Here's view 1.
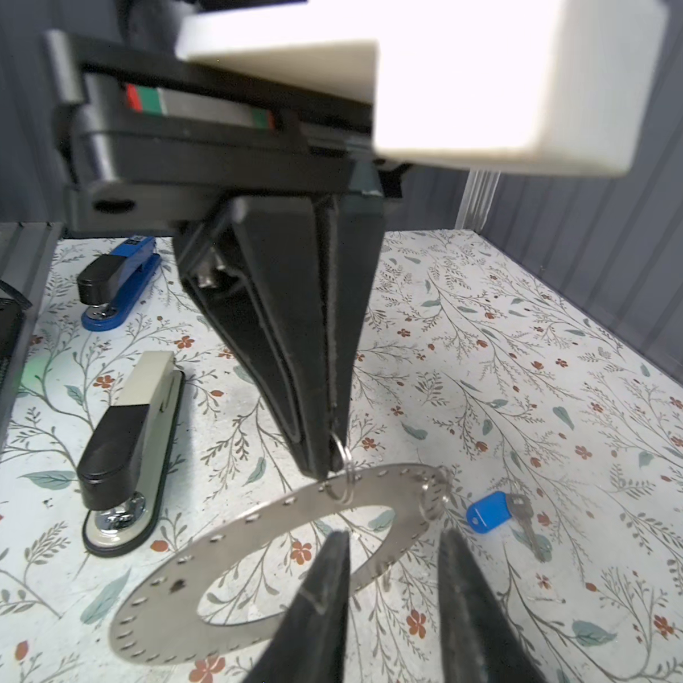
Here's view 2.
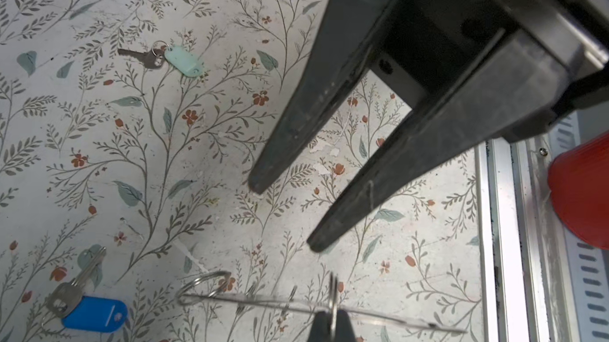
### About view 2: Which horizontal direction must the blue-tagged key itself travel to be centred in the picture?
right

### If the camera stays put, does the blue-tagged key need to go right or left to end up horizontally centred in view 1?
left

